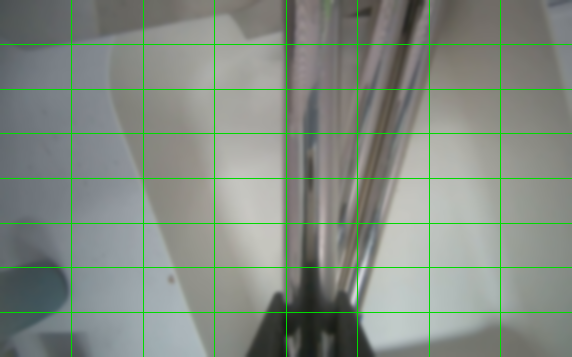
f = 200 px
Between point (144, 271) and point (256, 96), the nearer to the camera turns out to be point (256, 96).
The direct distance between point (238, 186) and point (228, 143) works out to 1.7 in.
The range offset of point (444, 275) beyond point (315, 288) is 4.7 in.
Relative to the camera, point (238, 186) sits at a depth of 8.4 in.
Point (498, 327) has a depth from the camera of 7.0 in.
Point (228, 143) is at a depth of 8.2 in.
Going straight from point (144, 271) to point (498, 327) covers 15.4 in.
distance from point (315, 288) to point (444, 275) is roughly 7.3 in
